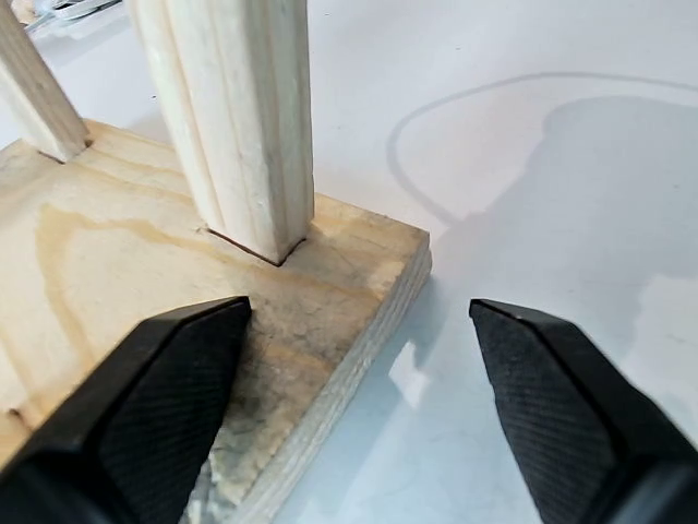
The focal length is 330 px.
depth check: the surface at 682,223 vs the surface at 385,273, which is farther Answer: The surface at 682,223.
What distance is the surface at 35,269 from the camera at? Give it in millimetres. Answer: I'd estimate 117 mm.
Is the seat board at 328,273 at less than 53 mm from the camera? Yes or no? Answer: No.
